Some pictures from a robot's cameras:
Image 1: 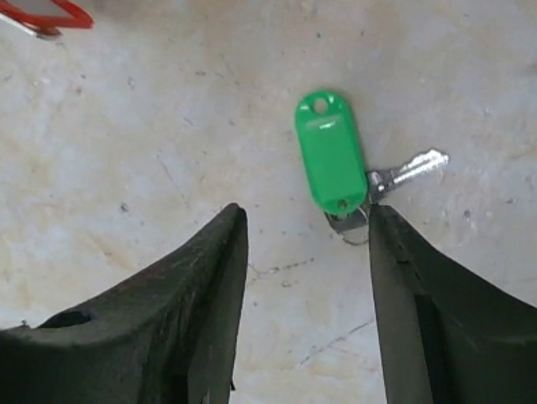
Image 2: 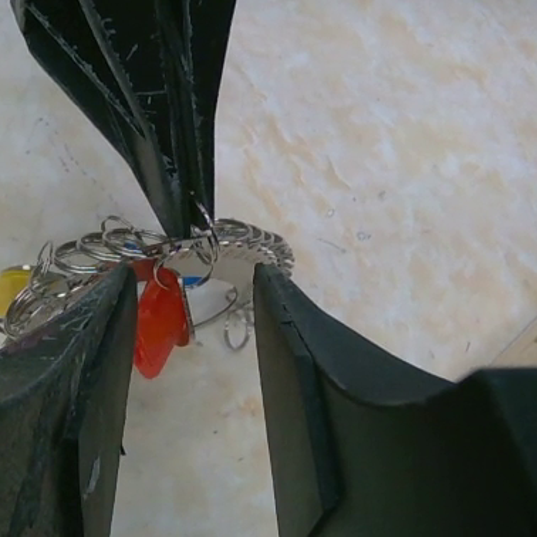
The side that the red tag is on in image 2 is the left.
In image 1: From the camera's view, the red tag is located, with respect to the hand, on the left.
